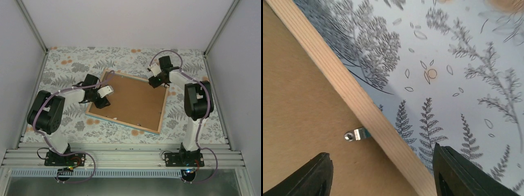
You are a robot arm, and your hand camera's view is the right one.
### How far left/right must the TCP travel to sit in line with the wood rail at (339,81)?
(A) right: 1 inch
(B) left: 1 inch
B

